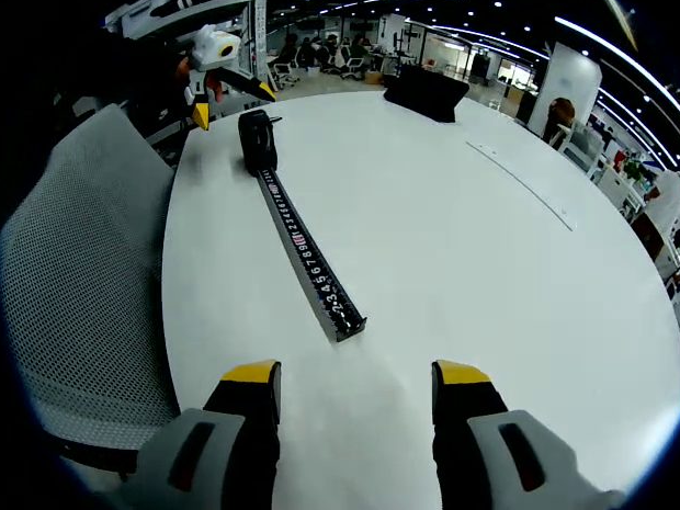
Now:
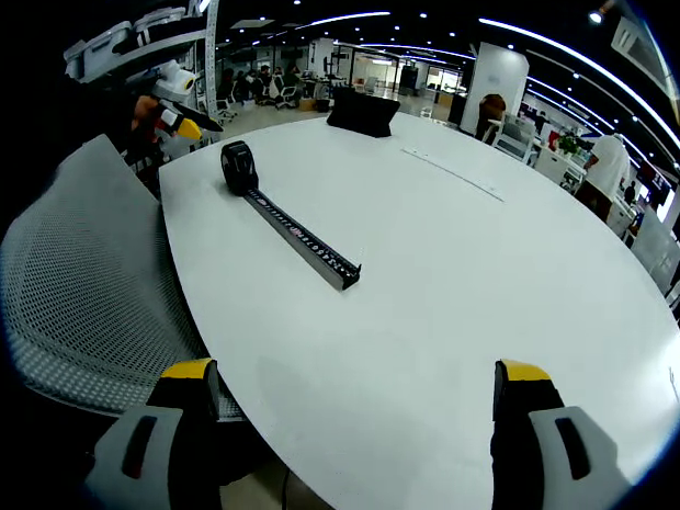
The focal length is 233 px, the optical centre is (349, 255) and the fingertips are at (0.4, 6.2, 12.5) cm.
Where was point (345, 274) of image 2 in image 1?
[344, 323]
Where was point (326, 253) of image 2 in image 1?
[327, 283]
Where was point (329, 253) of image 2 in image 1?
[332, 284]
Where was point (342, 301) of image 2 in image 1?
[336, 356]
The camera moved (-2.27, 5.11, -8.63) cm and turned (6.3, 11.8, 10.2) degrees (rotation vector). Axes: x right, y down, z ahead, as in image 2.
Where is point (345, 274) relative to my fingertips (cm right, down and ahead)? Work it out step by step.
Same point in image 1: (344, 323)
Lens distortion: small
Corrected for the turn = (344, 323) rotated by (-6.3, -11.8, -10.2) degrees = (310, 358)
Parallax in y = 358 - 274 = 84 px
Pixels from centre = 358 - 255 = 103 px
Depth = (focal length * move down - pixels from centre * move ahead) / parallax = (233 * 5.11 - 103 * (-8.63)) / 84 = (1190.63 - (-888.89)) / 84 = 2079.52 / 84 = 24.8 cm
Right of the camera = (x - centre x) * depth / focal length = (345 - 349) * 24.8 / 233 = -0.4 cm
Down from the camera = (y - centre y) * depth / focal length = (274 - 255) * 24.8 / 233 = 2.0 cm
Offset = (right, down, depth) - fingertips = (-0.4, 2.0, 24.8) - (0.4, 6.2, 12.5) = (-0.8, -4.2, 12.3) cm
Between the fingers? no
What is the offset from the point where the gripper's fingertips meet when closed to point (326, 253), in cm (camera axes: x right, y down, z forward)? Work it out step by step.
Same point in image 1: (327, 283)
Lens distortion: small
Corrected for the turn = (327, 283) rotated by (-6.3, -11.8, -10.2) degrees = (284, 319)
Parallax in y = 319 - 253 = 66 px
Pixels from centre = 319 - 255 = 64 px
Depth = (focal length * move down - pixels from centre * move ahead) / parallax = (233 * 5.11 - 64 * (-8.63)) / 66 = (1190.63 - (-552.32)) / 66 = 1742.95 / 66 = 26.4 cm
Right of the camera = (x - centre x) * depth / focal length = (326 - 349) * 26.4 / 233 = -2.6 cm
Down from the camera = (y - centre y) * depth / focal length = (253 - 255) * 26.4 / 233 = -0.2 cm
Offset = (right, down, depth) - fingertips = (-2.6, -0.2, 26.4) - (0.4, 6.2, 12.5) = (-3.0, -6.4, 13.9) cm
Between the fingers? no
